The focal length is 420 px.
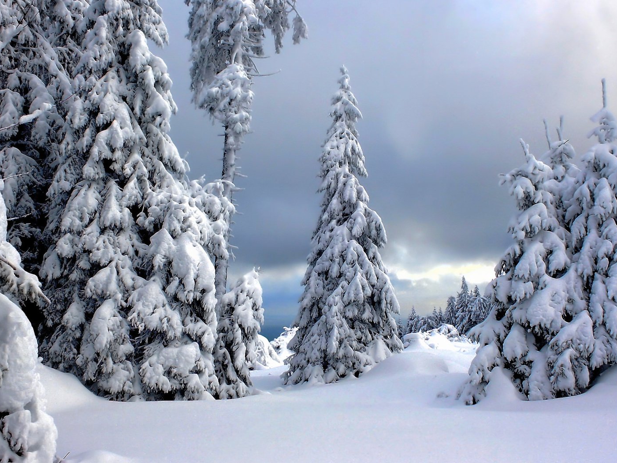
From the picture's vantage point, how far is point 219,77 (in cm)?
1415

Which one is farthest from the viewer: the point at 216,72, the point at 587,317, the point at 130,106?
the point at 216,72

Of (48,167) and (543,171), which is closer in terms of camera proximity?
(543,171)

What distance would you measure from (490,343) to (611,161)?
5.28 metres

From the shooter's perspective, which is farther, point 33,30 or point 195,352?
point 33,30

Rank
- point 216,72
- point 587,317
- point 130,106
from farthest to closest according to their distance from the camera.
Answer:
point 216,72 → point 130,106 → point 587,317

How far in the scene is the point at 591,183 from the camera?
1050 centimetres

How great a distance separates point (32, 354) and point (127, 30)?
35.4 feet

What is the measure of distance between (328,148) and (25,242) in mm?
11388

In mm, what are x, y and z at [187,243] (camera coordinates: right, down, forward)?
(-3074, 297, 10425)

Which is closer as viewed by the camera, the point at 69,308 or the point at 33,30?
the point at 69,308

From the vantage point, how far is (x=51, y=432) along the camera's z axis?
3.72 metres

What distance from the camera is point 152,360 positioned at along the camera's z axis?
968 centimetres

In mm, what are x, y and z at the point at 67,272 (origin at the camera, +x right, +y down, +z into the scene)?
(-6120, 1045, 10321)

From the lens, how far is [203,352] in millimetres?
10679

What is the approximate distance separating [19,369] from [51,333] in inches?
341

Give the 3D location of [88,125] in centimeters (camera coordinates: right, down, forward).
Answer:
(-592, -285, 1099)

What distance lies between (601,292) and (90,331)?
11.9 meters

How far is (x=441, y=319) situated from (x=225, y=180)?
174 ft

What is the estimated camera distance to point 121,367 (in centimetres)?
963

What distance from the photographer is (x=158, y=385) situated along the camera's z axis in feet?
31.1

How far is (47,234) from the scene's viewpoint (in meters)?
11.1

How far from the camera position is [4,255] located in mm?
3436
